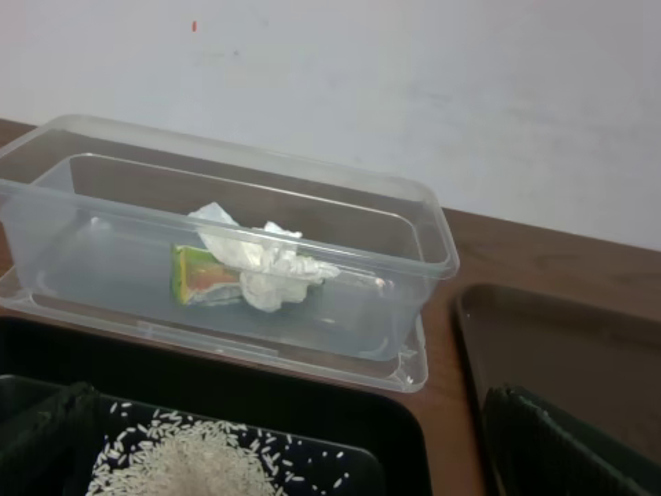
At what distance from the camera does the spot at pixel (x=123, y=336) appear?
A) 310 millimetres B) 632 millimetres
A
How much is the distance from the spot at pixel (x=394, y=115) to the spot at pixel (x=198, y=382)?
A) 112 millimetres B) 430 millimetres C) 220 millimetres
B
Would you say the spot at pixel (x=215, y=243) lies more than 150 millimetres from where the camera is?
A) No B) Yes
B
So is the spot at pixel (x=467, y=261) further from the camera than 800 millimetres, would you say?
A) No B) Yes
A
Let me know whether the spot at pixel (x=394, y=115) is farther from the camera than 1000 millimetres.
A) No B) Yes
A
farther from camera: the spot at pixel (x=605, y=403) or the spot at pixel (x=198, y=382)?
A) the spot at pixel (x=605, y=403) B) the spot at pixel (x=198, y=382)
A
